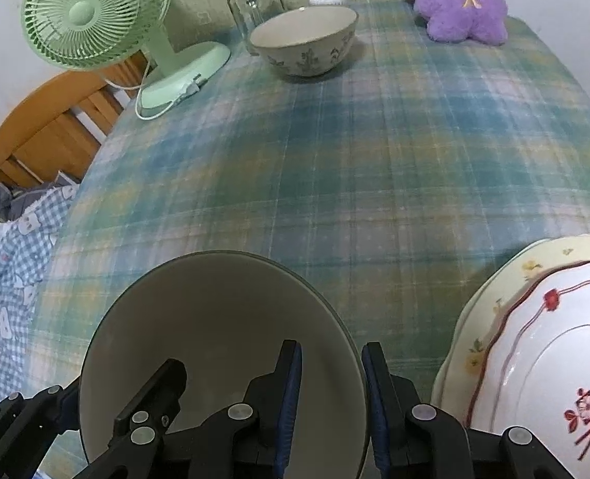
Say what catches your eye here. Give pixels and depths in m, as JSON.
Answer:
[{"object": "yellow-rimmed plate", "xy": [529, 263], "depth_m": 0.142}]

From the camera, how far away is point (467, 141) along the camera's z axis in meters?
0.244

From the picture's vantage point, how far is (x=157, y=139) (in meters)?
0.381

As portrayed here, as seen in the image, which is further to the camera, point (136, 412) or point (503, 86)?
point (503, 86)

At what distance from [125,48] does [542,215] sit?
50.0cm

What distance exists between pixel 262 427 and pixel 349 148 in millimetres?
248

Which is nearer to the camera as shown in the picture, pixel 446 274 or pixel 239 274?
pixel 239 274

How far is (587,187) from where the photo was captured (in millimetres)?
188

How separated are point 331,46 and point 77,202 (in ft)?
1.267

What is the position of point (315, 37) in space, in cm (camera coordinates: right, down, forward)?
(1.9, -25.6, 34.3)

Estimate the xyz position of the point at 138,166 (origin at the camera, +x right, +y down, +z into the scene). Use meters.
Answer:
(-0.199, -0.095, 0.363)

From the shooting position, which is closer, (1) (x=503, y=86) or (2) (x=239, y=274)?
(2) (x=239, y=274)

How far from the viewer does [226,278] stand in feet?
0.443

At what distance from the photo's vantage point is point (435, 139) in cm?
25.4

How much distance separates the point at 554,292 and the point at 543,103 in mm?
256

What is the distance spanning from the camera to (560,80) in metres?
0.260

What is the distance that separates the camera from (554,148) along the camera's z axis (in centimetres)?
21.6

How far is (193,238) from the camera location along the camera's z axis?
27.2 centimetres
